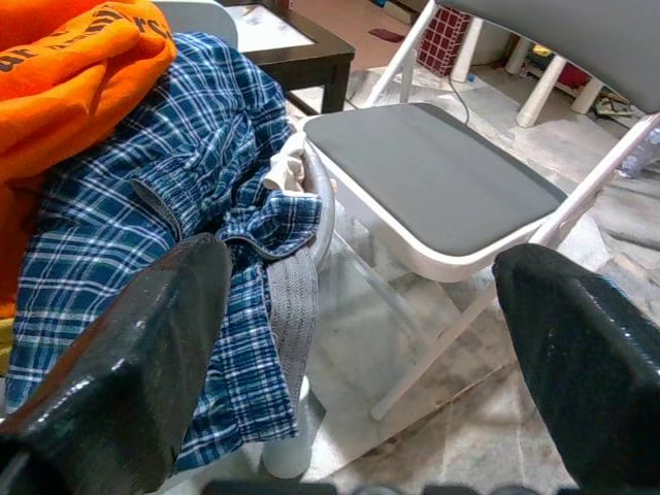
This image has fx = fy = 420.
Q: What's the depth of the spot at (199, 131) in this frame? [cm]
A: About 29.7 cm.
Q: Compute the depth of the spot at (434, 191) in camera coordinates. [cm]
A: About 64.8 cm.
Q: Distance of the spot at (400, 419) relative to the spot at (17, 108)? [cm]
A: About 81.6 cm.
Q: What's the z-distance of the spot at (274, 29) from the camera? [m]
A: About 0.964 m.
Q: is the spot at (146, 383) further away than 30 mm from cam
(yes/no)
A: Yes.
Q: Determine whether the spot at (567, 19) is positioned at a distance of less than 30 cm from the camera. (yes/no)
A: No.
